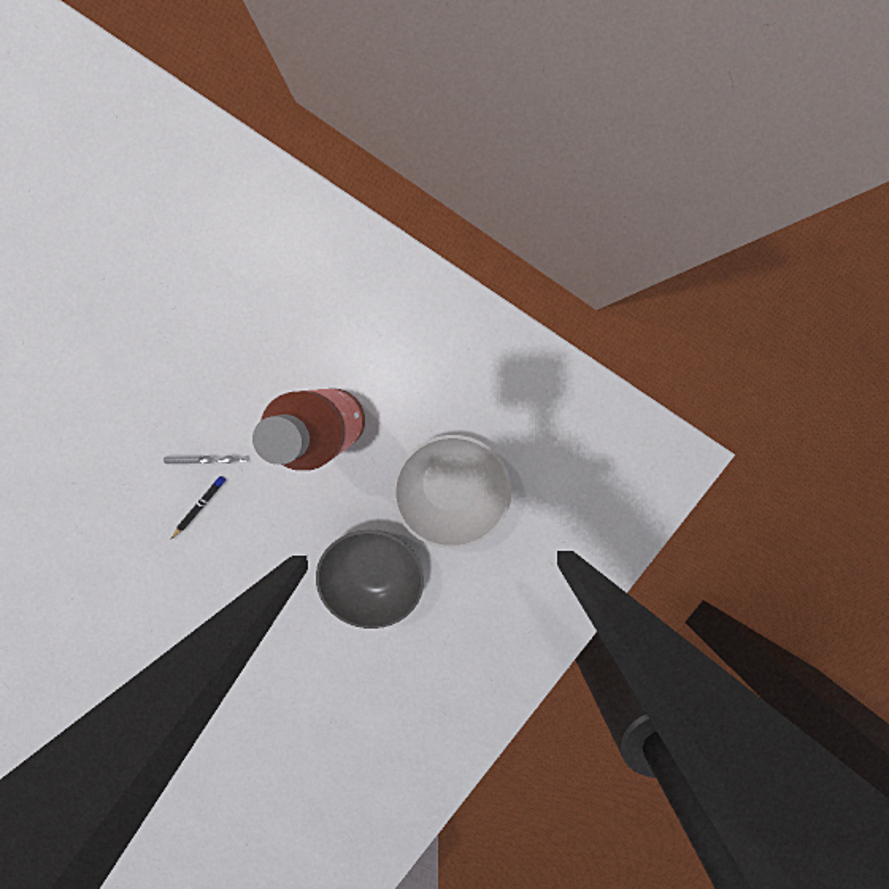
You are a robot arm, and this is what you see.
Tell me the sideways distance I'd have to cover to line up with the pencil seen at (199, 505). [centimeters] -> Roughly 23.0 cm to the left for the pencil seen at (199, 505).
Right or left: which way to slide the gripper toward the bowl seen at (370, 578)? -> Should be left.
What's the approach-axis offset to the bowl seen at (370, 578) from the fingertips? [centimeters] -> About 20.9 cm, forward only.
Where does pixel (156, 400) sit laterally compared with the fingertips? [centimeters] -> It comes to 26.2 cm to the left.
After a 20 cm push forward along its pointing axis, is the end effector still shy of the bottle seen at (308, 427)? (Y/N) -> N.
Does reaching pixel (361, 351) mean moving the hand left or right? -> Looks like left.
